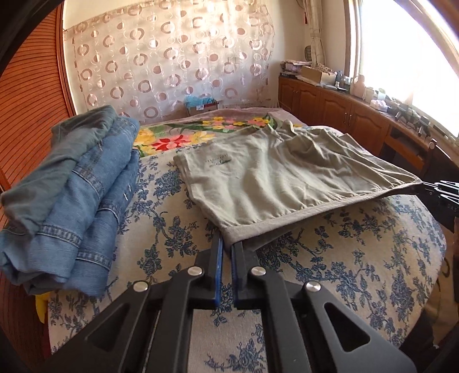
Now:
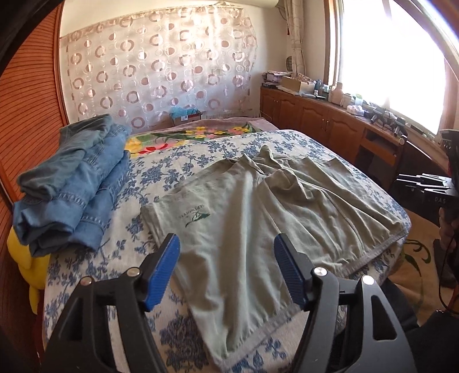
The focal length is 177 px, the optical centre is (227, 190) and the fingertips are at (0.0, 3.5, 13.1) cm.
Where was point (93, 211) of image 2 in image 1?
[92, 245]
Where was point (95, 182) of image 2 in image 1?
[92, 203]
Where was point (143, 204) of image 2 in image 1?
[159, 228]
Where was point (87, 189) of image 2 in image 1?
[80, 217]
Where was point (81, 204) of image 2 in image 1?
[73, 240]
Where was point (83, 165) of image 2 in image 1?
[72, 181]
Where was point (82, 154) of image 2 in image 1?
[70, 166]
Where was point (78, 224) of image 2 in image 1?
[73, 267]
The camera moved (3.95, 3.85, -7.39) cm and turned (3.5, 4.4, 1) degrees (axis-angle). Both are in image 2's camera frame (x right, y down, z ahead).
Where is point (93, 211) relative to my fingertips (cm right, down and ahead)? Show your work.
Match in image 1: (92, 245)
Lens distortion: too large to triangulate
Estimated depth ~ 19.7 cm
Right of the camera ~ -19.3 cm
Down from the camera ~ 3.1 cm
Offset = (right, down, depth) - fingertips = (-19.3, 3.1, 19.7) - (0.0, 3.5, 13.1) = (-19.3, -0.4, 6.6) cm
Is that point where the fingertips would close? no
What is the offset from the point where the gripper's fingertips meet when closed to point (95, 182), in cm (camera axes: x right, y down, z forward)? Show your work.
Match in image 1: (92, 203)
Lens distortion: too large to triangulate
Estimated depth ~ 21.5 cm
Right of the camera ~ -20.3 cm
Down from the camera ~ -1.3 cm
Offset = (right, down, depth) - fingertips = (-20.3, -1.3, 21.5) - (0.0, 3.5, 13.1) = (-20.3, -4.8, 8.4) cm
Is that point where the fingertips would close? no
